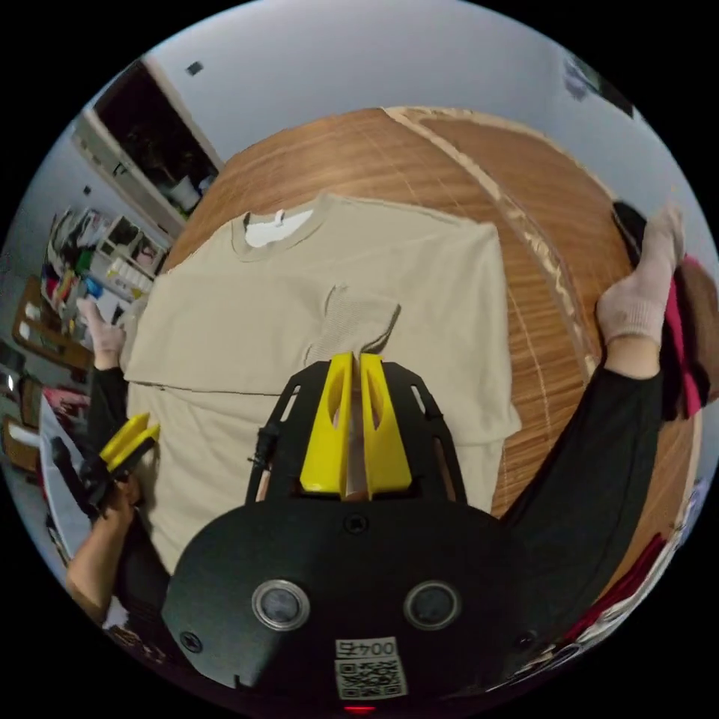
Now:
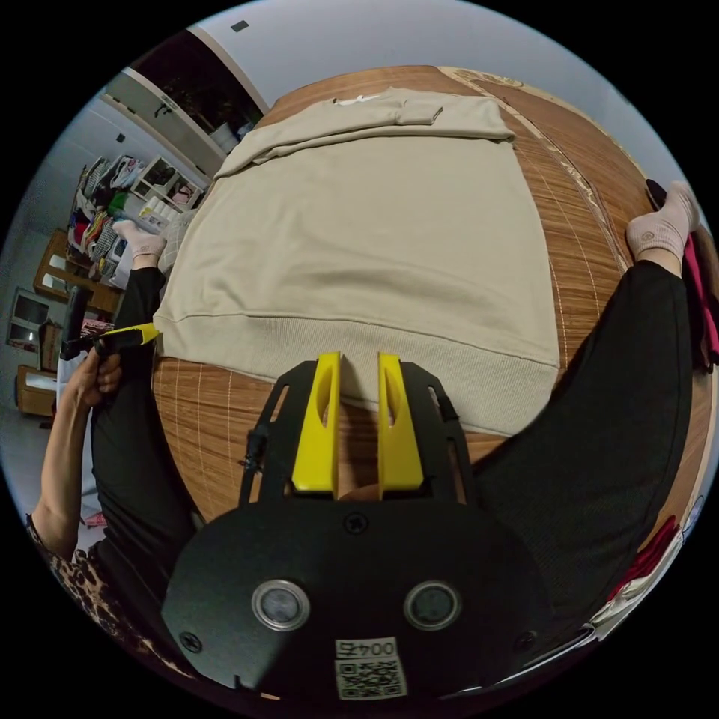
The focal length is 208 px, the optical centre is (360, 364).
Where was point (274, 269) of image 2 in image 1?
[223, 442]
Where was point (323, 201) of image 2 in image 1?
[254, 367]
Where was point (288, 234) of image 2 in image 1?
[227, 406]
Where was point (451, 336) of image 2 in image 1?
hidden
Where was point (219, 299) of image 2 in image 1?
[182, 455]
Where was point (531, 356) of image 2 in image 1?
hidden
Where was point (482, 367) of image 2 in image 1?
hidden
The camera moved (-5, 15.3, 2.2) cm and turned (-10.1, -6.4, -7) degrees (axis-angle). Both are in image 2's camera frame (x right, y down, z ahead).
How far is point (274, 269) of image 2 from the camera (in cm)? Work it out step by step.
In image 1: (223, 442)
Lens distortion: too large to triangulate
Depth by eye ≈ 23.0 cm
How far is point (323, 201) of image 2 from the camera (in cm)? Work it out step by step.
In image 1: (254, 367)
Lens distortion: too large to triangulate
Depth by eye ≈ 21.4 cm
